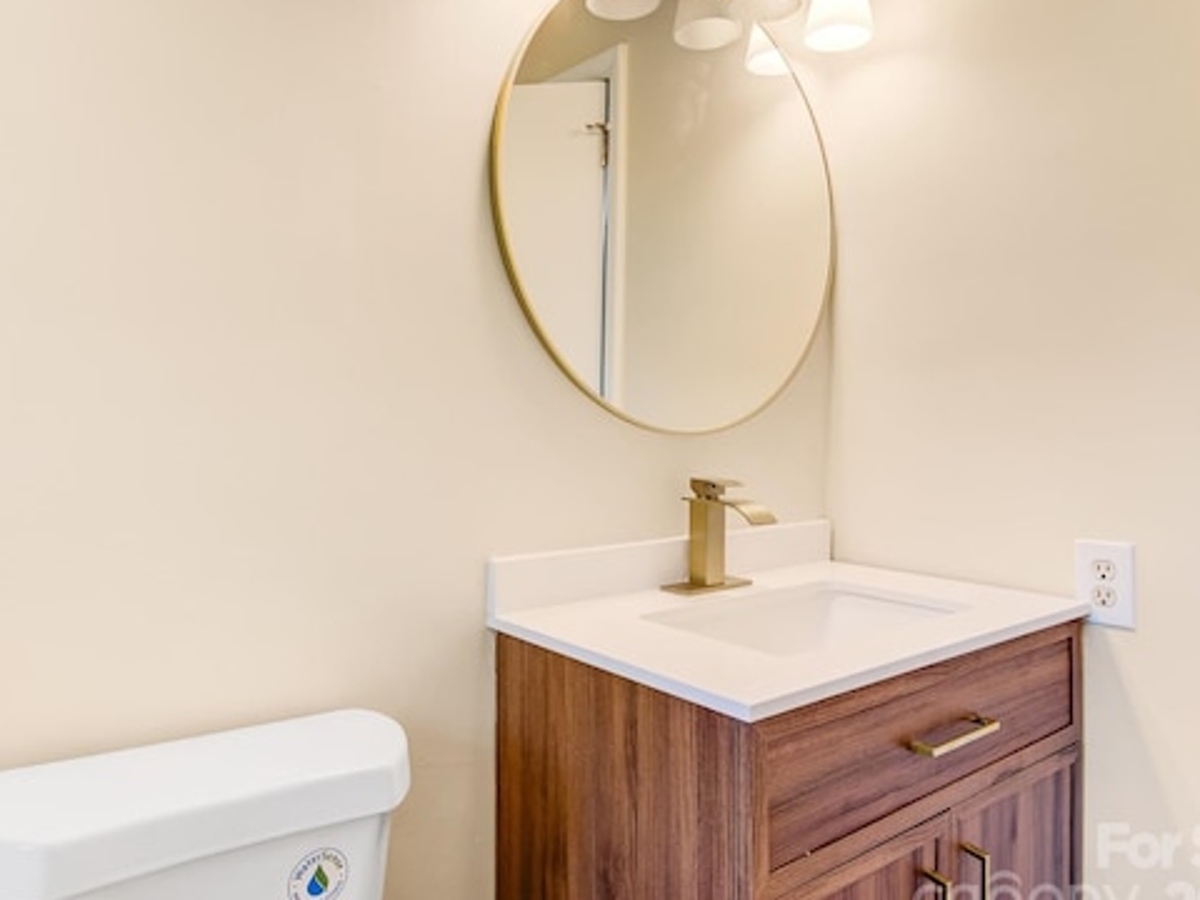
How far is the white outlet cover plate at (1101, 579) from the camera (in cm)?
121.4
